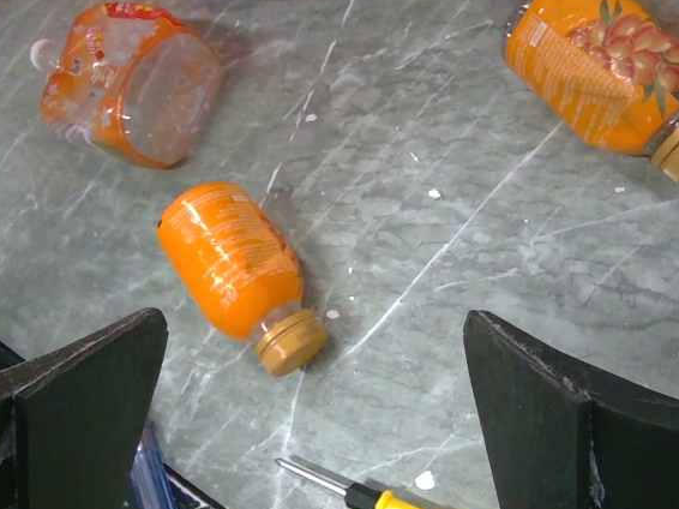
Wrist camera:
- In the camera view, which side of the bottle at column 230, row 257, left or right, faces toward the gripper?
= right
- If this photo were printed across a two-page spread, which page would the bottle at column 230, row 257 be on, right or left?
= left
